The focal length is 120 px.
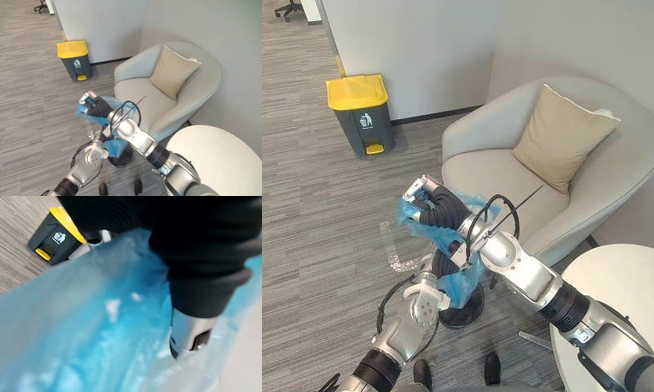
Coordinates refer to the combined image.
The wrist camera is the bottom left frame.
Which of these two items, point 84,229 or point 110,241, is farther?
point 110,241

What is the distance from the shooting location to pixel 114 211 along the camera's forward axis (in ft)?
0.246

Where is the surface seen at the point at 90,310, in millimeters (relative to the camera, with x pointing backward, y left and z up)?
(-141, 51, -15)

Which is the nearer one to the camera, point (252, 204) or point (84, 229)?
point (252, 204)

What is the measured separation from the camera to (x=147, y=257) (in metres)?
0.133

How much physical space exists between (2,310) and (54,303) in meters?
0.045

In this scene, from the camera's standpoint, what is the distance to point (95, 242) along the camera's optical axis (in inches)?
5.06

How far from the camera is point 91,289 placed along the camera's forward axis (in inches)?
6.77

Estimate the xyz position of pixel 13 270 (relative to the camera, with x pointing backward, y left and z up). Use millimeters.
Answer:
(-834, 816, 186)

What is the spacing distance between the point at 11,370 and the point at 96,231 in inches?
5.65

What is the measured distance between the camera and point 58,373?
129mm

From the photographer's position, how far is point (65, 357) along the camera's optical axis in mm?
132

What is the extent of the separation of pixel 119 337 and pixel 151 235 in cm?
13.1

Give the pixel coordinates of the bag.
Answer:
[81, 318]

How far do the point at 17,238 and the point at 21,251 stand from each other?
0.131 metres

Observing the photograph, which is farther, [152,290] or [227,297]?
[152,290]

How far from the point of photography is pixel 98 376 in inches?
6.47

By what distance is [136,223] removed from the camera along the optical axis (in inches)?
2.89
